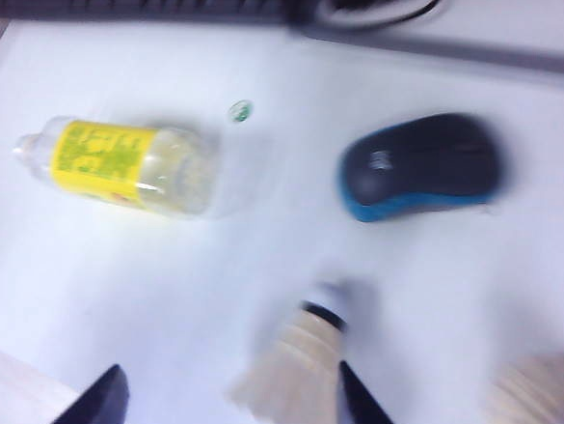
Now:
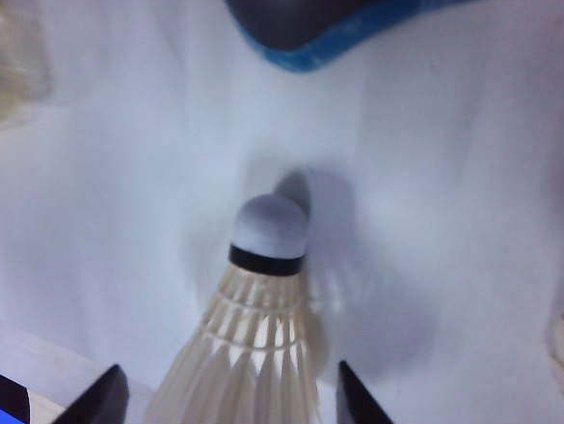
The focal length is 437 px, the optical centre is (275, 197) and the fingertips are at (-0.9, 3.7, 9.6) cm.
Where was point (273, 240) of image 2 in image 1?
[334, 302]
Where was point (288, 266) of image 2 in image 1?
[338, 322]
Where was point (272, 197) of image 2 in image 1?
[334, 284]
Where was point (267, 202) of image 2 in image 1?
[333, 283]
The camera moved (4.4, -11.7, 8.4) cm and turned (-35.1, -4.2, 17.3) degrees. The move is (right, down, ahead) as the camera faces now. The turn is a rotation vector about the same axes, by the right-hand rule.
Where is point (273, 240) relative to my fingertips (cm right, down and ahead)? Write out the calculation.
Same point in image 1: (334, 302)
Lens distortion: small
With the camera's turn undone = (334, 302) rotated by (35.1, 4.2, -17.3) degrees = (359, -3)
Disparity in y = -3 - 240 = -243 px
Pixels from centre = -3 - 197 = -200 px
Depth = (focal length × move down - pixels from centre × move ahead) / disparity = (437 × (-11.7) - (-200) × 8.4) / (-243) = (-5112.9 - (-1680)) / (-243) = -3432.9 / (-243) = 14.1 cm
Right of the camera = (x - centre x) × depth / focal length = (273 - 275) × 14.1 / 437 = -0.1 cm
Down from the camera = (y - centre y) × depth / focal length = (240 - 197) × 14.1 / 437 = 1.4 cm
Offset = (right, down, depth) - fingertips = (-0.1, 1.4, 14.1) - (-0.9, 3.7, 9.6) = (0.8, -2.3, 4.5) cm
If I closed now, would that point be between the fingertips? no
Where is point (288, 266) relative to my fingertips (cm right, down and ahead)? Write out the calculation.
Same point in image 1: (338, 322)
Lens distortion: small
With the camera's turn undone = (338, 322) rotated by (35.1, 4.2, -17.3) degrees = (368, 18)
Disparity in y = 18 - 266 = -248 px
Pixels from centre = 18 - 197 = -179 px
Depth = (focal length × move down - pixels from centre × move ahead) / disparity = (437 × (-11.7) - (-179) × 8.4) / (-248) = (-5112.9 - (-1503.6)) / (-248) = -3609.3 / (-248) = 14.6 cm
Right of the camera = (x - centre x) × depth / focal length = (288 - 275) × 14.6 / 437 = 0.4 cm
Down from the camera = (y - centre y) × depth / focal length = (266 - 197) × 14.6 / 437 = 2.3 cm
Offset = (right, down, depth) - fingertips = (0.4, 2.3, 14.6) - (-0.9, 3.7, 9.6) = (1.3, -1.4, 5.0) cm
If I closed now, would that point be between the fingertips? no
